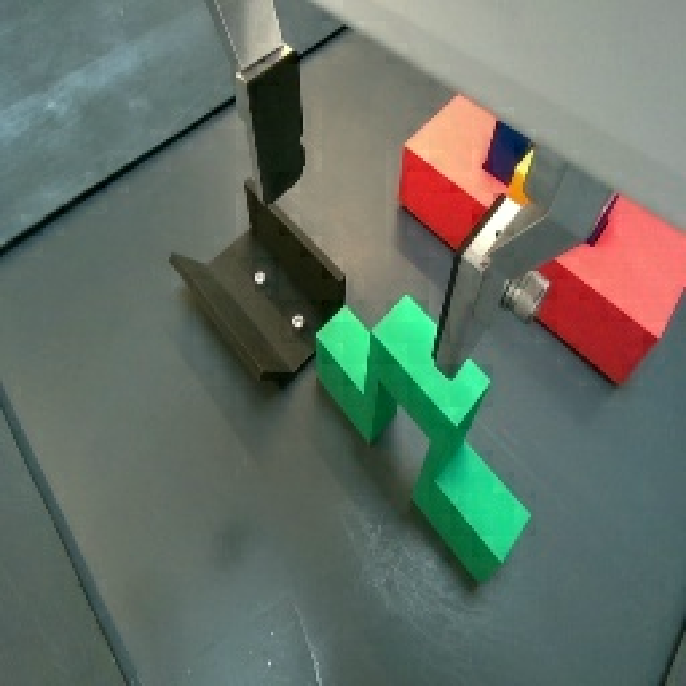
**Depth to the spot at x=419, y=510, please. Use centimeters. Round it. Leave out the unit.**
29

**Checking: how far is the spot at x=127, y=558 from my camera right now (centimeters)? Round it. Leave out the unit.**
28

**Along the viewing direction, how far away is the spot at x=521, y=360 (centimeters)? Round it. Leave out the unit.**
34

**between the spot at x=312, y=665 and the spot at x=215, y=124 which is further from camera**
spot at x=215, y=124

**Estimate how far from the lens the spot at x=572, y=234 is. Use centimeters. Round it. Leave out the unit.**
9

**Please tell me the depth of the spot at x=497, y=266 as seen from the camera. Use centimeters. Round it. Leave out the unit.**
11

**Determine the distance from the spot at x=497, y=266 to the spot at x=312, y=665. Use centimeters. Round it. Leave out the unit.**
22

